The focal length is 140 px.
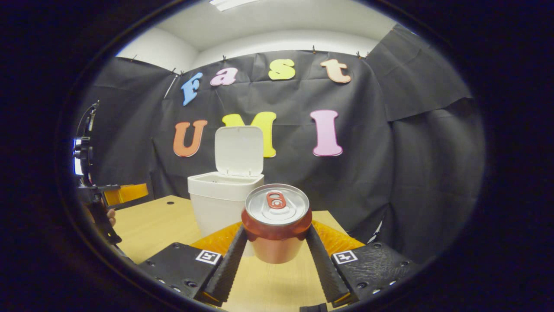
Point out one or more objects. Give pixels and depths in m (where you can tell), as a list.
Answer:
- desktop (151,225)
- garbage bin (223,201): 0.314 m
- pop can (276,228): 0.098 m

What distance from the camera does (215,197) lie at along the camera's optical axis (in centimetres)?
31.3

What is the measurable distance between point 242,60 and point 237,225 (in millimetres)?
1286

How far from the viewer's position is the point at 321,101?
747mm

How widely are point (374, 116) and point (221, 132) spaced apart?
854mm

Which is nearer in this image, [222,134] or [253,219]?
[253,219]

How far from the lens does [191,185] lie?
1.048 ft

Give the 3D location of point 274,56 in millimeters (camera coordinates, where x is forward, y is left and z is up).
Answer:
(813, 33, 956)

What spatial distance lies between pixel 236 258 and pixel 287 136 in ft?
2.466

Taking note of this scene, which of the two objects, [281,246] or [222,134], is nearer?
[281,246]

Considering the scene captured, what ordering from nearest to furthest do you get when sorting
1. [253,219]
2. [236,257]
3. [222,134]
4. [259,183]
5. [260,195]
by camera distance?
[236,257] < [253,219] < [260,195] < [259,183] < [222,134]

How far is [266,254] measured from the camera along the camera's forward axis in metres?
0.115

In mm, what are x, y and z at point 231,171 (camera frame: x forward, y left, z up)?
(515, 182, -50)

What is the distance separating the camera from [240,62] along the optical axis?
0.849 meters

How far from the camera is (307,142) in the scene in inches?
29.61

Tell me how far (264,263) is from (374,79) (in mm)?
1280

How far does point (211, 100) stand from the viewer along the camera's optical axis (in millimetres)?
859

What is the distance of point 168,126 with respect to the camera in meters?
0.865
